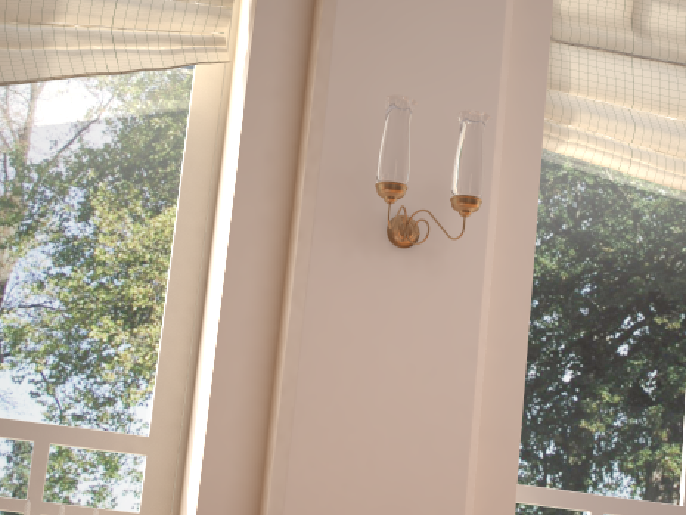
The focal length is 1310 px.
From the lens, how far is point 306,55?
4069mm

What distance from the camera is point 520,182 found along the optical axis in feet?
13.7

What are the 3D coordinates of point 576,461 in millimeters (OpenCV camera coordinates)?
(789, 688, 4389)

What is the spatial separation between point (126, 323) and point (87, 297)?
5.7 inches

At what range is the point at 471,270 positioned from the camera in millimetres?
3889

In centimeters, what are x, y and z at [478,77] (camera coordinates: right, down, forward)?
(41, -54, 404)

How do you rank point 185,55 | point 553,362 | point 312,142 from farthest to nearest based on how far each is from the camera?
1. point 553,362
2. point 185,55
3. point 312,142

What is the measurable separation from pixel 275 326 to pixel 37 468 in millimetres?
845

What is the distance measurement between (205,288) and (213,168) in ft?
1.31

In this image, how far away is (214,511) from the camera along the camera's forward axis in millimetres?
3672

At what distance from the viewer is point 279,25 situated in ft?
13.3

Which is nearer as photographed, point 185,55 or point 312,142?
point 312,142

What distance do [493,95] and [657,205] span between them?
98cm

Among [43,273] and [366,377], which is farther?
[43,273]

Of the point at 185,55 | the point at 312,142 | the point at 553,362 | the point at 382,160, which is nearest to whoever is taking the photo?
the point at 382,160

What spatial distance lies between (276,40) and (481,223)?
33.0 inches

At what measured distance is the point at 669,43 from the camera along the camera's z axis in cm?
480

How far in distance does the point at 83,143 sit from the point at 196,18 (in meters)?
0.53

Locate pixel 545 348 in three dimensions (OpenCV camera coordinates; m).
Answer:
(0.69, 0.31, 4.46)

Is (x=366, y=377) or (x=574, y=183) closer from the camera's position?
(x=366, y=377)

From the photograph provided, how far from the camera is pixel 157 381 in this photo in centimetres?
407

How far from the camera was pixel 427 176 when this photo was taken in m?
3.92

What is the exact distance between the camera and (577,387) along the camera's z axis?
445 centimetres
